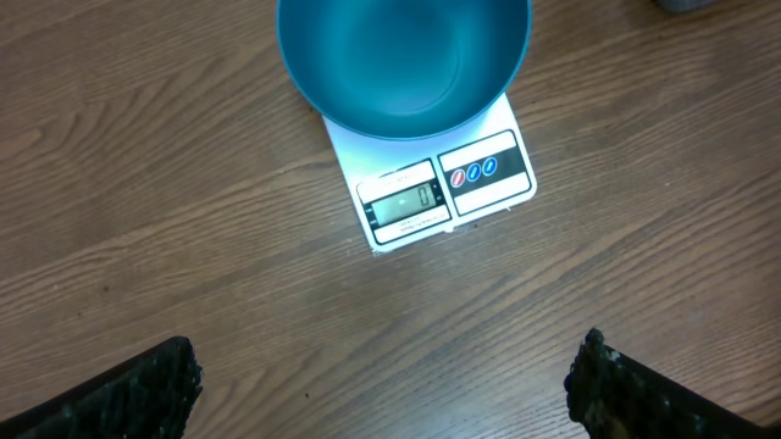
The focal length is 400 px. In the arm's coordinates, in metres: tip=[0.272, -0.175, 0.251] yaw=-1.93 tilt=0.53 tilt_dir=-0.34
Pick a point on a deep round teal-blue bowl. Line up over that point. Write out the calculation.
Deep round teal-blue bowl: at (403, 61)
Where the gripper would land: (393, 279)
Gap right in the image ~ 0.007 m
Gap up in the image ~ 0.182 m
Image right, in the arm's axes = (cos(yaw), sin(yaw)) = (cos(-1.93), sin(-1.93)) = (-0.352, -0.936)
Image up, in the arm's axes = (-sin(yaw), cos(yaw)) = (0.936, -0.352)
Move = gap right * image right + gap up * image up = 0.007 * (-0.352, -0.936) + 0.182 * (0.936, -0.352) = (0.168, -0.071) m
New position = tip + move = (0.272, -0.175) + (0.168, -0.071) = (0.440, -0.246) m
Length of the move = sqrt(0.168**2 + (-0.071)**2) = 0.182 m
Lined up to begin with (within 0.02 m)? 0.182 >= 0.02, so no
